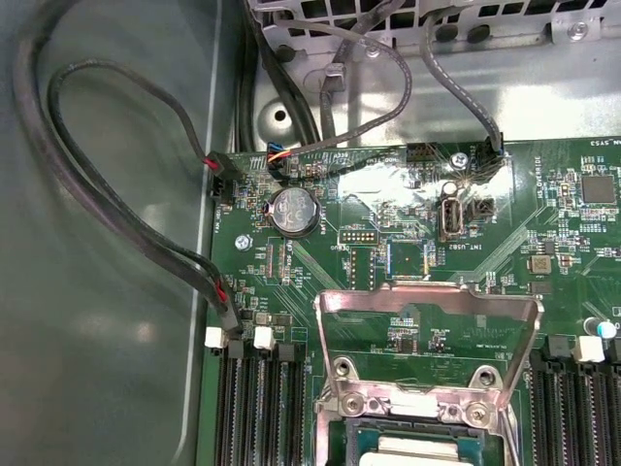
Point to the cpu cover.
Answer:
[427,300]

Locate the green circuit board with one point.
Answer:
(388, 193)

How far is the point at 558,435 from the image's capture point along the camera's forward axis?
131 mm
